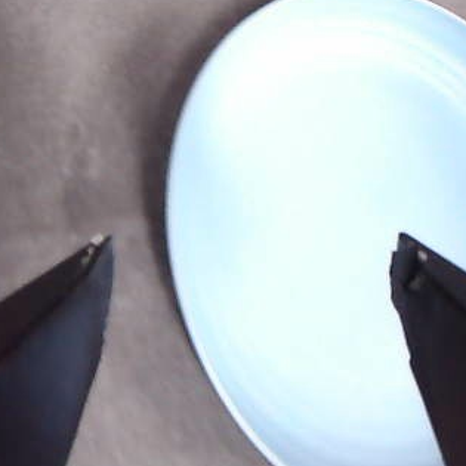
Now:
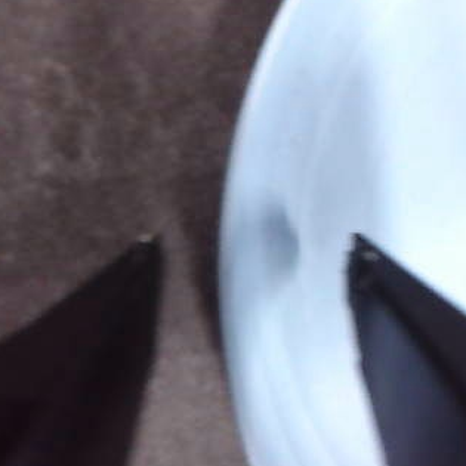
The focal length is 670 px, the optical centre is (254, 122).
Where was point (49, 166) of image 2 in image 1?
[76, 174]
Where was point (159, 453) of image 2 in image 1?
[133, 344]
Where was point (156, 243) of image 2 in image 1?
on the gripper
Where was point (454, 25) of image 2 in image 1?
[300, 111]
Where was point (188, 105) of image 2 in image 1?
[152, 147]
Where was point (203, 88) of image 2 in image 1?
[160, 138]
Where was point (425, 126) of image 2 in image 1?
[286, 165]
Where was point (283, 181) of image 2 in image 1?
[205, 185]
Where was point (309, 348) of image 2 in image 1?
[222, 286]
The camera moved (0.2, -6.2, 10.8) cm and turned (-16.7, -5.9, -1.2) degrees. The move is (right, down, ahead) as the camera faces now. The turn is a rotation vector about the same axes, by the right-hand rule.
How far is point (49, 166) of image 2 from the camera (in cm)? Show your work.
In image 1: (76, 174)
Lens distortion: small
Corrected for the turn = (76, 174) rotated by (16.7, 5.9, 1.2) degrees = (147, -26)
Parallax in y = -26 − 166 = -192 px
Pixels from centre = -26 − 122 = -148 px
Depth = (focal length × move down − pixels from centre × move ahead) / parallax = (670 × (-6.2) − (-148) × 10.8) / (-192) = (-4154 − (-1598.4)) / (-192) = -2555.6 / (-192) = 13.3 cm
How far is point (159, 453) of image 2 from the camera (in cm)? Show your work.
In image 1: (133, 344)
Lens distortion: small
Corrected for the turn = (133, 344) rotated by (16.7, 5.9, 1.2) degrees = (206, 138)
Parallax in y = 138 − 453 = -315 px
Pixels from centre = 138 − 122 = 16 px
Depth = (focal length × move down − pixels from centre × move ahead) / parallax = (670 × (-6.2) − 16 × 10.8) / (-315) = (-4154 − 172.8) / (-315) = -4326.8 / (-315) = 13.7 cm
